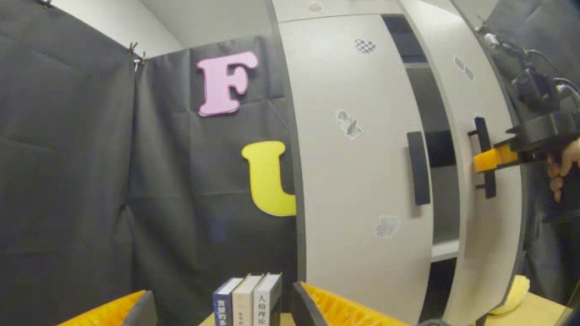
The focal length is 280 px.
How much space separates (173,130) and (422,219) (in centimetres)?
104.1

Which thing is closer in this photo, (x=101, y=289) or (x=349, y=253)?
(x=349, y=253)

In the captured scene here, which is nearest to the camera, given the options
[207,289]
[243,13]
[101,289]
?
[101,289]

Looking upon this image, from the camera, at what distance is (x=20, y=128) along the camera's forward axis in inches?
19.73

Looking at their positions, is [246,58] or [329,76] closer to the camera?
[329,76]

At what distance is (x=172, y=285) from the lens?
1002 millimetres

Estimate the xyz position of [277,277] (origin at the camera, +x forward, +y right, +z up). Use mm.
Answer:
(717, -18, -372)

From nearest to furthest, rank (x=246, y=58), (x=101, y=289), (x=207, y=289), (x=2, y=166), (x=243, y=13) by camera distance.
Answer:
(x=2, y=166) → (x=101, y=289) → (x=207, y=289) → (x=246, y=58) → (x=243, y=13)

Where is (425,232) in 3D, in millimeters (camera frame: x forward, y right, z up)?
(476, 278, -151)

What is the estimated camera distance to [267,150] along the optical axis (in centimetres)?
106.7

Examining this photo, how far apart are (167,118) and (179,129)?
0.093 m

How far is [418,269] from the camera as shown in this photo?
18.37 inches

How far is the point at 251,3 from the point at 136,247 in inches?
98.17

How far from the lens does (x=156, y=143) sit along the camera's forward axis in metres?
1.071

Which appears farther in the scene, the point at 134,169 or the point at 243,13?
the point at 243,13

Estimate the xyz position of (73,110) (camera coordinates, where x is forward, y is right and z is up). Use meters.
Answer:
(0.735, -0.778, 0.228)

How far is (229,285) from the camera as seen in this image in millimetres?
630

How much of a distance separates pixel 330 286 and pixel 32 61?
1.140m

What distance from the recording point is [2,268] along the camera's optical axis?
36.1 centimetres

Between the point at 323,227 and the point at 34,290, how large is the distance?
0.867m

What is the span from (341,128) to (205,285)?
95.1cm

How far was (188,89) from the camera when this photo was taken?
1153 mm

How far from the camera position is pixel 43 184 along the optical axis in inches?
22.87
